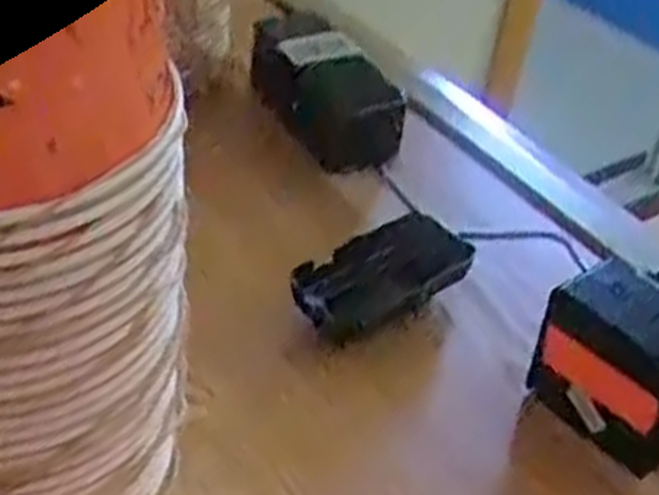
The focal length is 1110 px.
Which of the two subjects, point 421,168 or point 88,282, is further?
point 421,168

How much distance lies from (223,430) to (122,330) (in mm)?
147

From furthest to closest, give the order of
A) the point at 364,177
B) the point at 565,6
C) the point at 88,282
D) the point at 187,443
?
the point at 565,6, the point at 364,177, the point at 187,443, the point at 88,282

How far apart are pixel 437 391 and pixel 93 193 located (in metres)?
0.273

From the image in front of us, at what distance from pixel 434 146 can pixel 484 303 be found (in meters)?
0.156

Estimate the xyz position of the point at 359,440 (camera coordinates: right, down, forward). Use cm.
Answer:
(1.5, 9.7, 55.6)

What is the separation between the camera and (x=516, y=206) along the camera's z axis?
724 mm

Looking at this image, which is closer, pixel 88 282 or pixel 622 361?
pixel 88 282

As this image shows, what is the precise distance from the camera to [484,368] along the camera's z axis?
609 mm

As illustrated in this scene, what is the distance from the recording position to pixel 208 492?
51.8 cm

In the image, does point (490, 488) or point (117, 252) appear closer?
point (117, 252)

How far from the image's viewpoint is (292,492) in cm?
53.0

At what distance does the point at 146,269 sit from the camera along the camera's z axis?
0.413m

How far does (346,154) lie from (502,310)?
0.532 feet

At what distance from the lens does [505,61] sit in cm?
170.5

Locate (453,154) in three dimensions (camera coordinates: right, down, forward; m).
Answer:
(0.085, -0.064, 0.773)

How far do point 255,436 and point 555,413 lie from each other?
0.511 feet

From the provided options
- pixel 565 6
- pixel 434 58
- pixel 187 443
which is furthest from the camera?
pixel 565 6

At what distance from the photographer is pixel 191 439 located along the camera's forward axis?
0.536 meters

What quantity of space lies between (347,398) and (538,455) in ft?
0.326

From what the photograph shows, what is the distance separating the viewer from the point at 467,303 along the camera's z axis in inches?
25.79

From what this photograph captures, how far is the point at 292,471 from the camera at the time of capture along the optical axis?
53.9 cm

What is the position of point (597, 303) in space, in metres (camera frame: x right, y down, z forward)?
(0.129, 0.027, 0.543)
